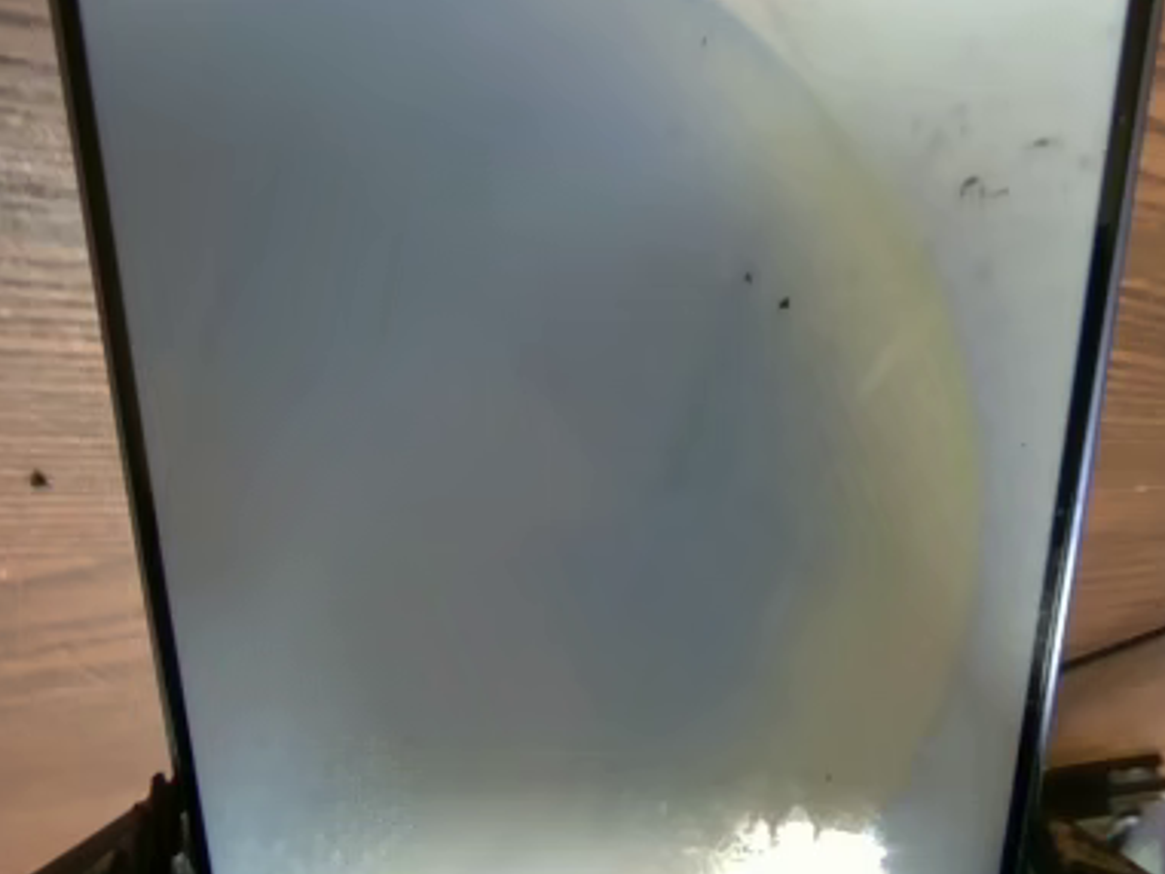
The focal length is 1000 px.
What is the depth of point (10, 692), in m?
0.240
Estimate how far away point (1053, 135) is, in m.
0.067
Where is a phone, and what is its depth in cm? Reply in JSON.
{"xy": [606, 242], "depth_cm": 6.9}
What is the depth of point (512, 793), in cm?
8.6
